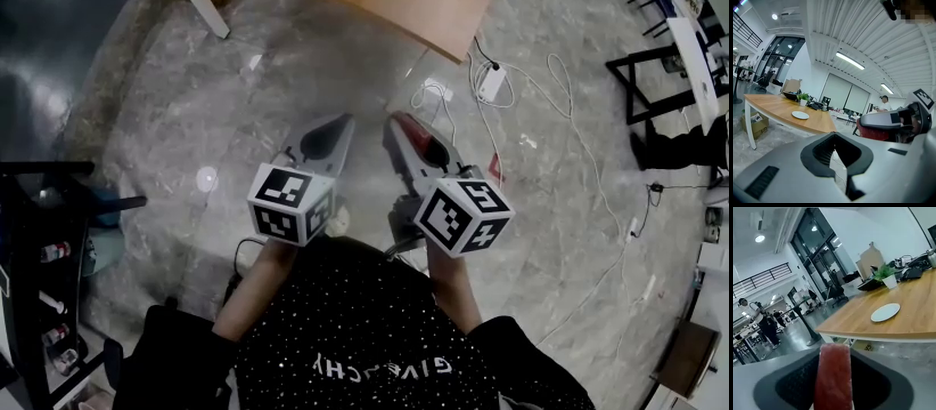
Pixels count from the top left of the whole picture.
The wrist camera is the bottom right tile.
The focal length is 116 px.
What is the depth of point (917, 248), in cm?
251.9
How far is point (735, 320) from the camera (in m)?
4.582
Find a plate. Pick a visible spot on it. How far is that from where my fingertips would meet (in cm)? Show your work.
Where the fingertips would meet: at (828, 349), depth ≈ 10.7 cm
Plate: at (885, 313), depth ≈ 54.5 cm
Forward = object depth - fingertip depth = 54.5 - 10.7 = 43.8 cm
Right of the fingertips ≈ 25.3 cm
Down from the fingertips ≈ 3.5 cm
Total distance = √(forward² + right² + down²) = √(43.8² + 25.3² + 3.5²) = 50.7 cm
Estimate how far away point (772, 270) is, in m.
6.007
